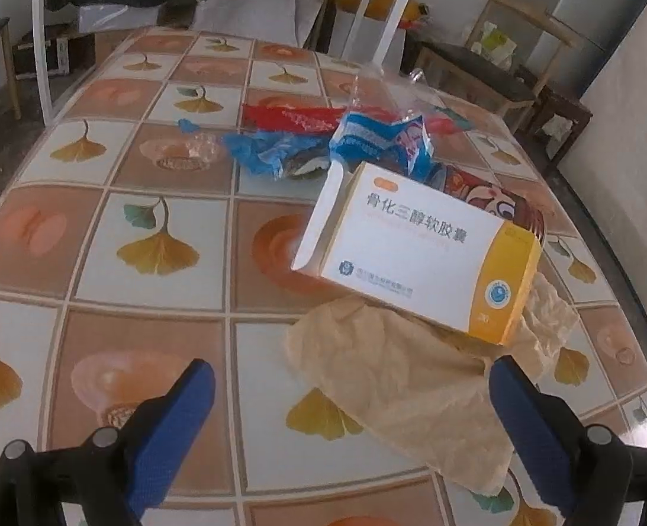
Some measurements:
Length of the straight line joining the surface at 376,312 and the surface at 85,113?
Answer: Approx. 329 millimetres
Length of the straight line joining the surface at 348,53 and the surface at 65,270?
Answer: Approx. 1631 millimetres
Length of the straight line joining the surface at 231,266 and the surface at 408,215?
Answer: Approx. 110 millimetres
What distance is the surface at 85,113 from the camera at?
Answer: Approx. 281 millimetres
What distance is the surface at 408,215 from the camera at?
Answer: Approx. 197 millimetres
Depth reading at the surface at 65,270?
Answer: Approx. 181 millimetres
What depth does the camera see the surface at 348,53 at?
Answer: Approx. 1469 millimetres
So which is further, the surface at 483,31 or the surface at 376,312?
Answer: The surface at 483,31
